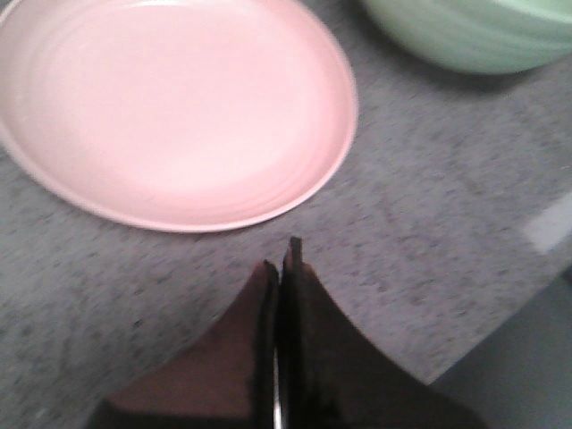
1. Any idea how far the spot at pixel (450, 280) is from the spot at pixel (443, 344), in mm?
Approx. 37 mm
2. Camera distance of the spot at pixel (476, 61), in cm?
Approx. 27.5 cm
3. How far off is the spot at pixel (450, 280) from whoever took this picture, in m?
Approx. 0.249 m
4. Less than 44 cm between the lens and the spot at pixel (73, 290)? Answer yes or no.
Yes
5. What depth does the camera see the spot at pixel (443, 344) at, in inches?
Approx. 9.1 in
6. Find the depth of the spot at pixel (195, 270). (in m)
Approx. 0.223 m
